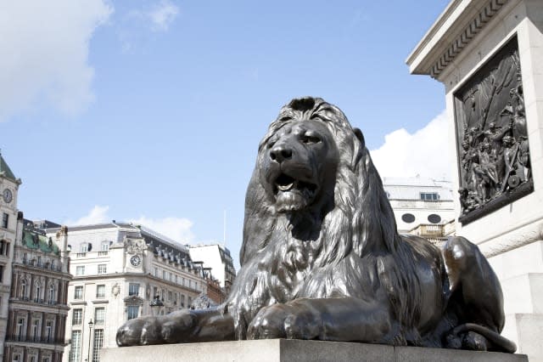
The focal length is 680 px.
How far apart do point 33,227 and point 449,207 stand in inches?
1774

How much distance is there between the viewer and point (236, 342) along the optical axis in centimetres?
337

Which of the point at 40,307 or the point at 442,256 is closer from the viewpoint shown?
the point at 442,256

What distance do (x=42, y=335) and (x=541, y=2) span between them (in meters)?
66.8

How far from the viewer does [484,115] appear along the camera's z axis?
10.6 m

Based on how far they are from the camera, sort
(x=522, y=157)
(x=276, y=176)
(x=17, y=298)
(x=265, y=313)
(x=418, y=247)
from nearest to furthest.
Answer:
(x=265, y=313) < (x=276, y=176) < (x=418, y=247) < (x=522, y=157) < (x=17, y=298)

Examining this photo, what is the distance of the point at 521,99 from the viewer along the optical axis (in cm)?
974

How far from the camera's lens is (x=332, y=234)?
4.08m

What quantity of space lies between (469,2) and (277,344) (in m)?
8.92

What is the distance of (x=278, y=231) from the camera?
14.2ft

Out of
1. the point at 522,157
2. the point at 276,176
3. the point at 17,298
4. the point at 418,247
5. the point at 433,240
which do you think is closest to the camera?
the point at 276,176

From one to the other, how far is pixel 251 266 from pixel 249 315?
33 cm

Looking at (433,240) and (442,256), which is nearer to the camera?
(442,256)

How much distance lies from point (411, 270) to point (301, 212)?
2.74 feet

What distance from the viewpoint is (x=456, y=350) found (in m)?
4.16

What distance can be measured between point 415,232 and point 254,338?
102 ft

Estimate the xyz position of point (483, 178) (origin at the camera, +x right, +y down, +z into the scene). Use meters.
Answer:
(3.29, -0.05, 10.48)

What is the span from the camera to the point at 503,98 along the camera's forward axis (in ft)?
33.6

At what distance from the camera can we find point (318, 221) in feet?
13.8

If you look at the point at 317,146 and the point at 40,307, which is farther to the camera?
the point at 40,307

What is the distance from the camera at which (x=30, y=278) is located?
2633 inches

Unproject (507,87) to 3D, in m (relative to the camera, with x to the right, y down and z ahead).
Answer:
(3.56, -1.40, 10.17)

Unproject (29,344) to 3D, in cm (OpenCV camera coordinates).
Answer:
(-2336, 1575, 6512)
